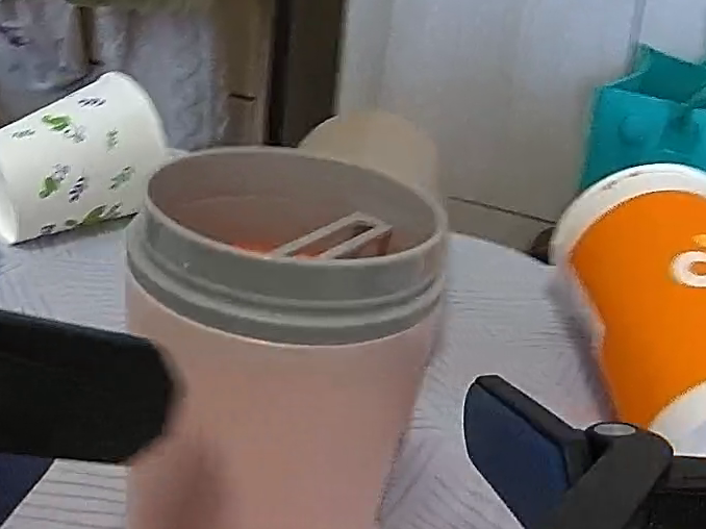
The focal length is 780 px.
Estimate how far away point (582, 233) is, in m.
0.295
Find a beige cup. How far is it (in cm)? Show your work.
Pixel: (379, 142)
Edge pixels: (323, 123), (440, 170)
Size in pixels = √((440 - 323)² + (170 - 123)²) = 126 px
True size ≈ 5.4 cm
Distance = focal length × true size / size in pixels = 780 × 5.4 / 126 = 33.4 cm
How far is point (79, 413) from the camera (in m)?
0.086
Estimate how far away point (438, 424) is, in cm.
25.8
